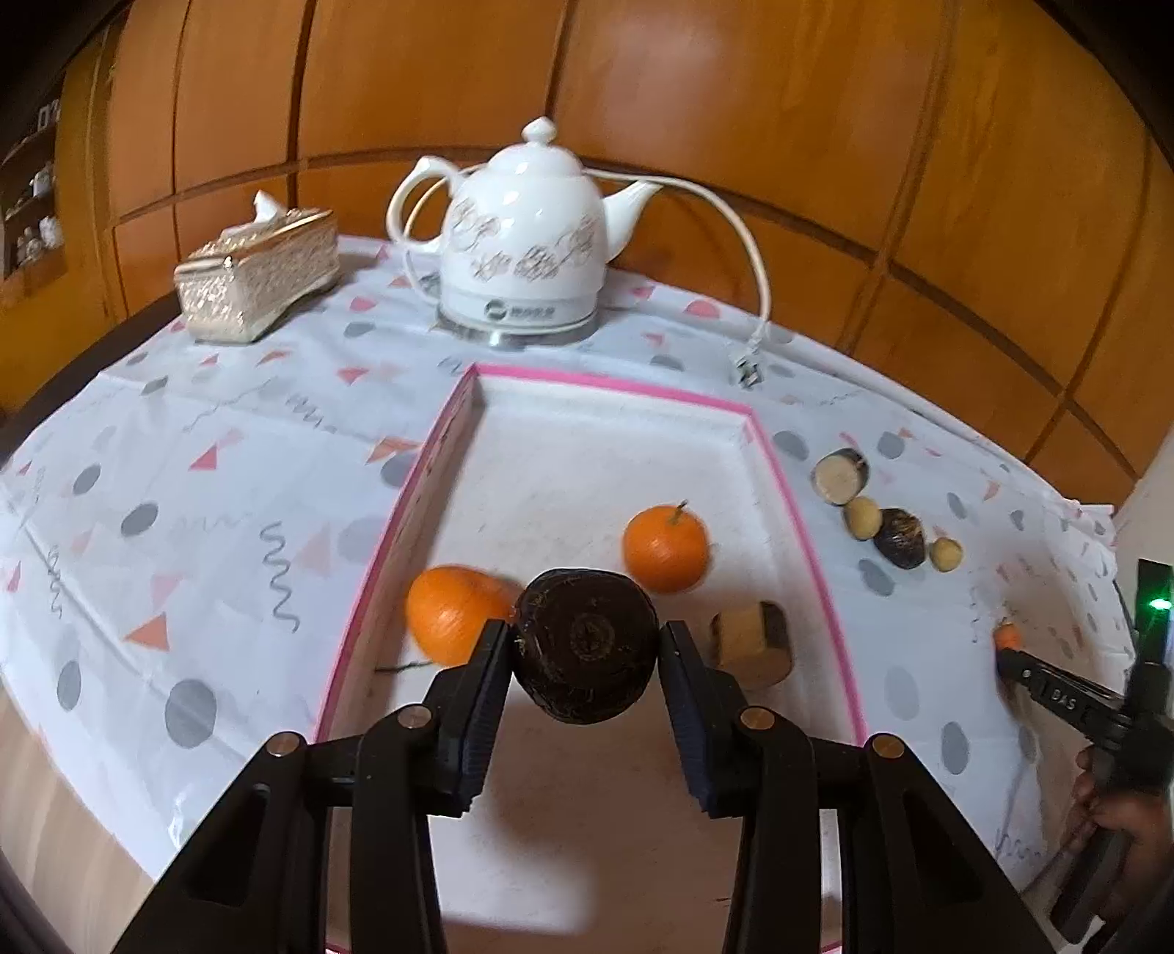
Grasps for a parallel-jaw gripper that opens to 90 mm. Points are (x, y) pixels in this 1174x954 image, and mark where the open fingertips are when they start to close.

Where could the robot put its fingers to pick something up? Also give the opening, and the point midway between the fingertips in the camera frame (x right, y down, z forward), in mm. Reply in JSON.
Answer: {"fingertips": [[787, 458], [881, 495]], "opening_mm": 82, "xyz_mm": [179, -24, 282]}

